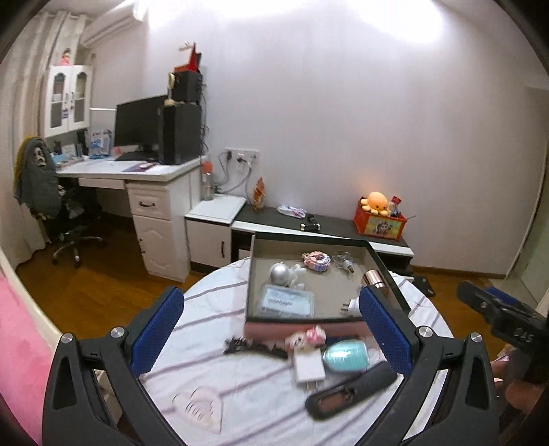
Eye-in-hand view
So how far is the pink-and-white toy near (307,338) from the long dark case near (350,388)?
102 mm.
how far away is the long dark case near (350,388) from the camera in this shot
211 mm.
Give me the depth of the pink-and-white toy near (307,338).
261 mm.
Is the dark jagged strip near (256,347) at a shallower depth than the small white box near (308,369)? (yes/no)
No.
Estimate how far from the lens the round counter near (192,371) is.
227 mm.
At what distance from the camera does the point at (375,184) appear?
1364 mm.
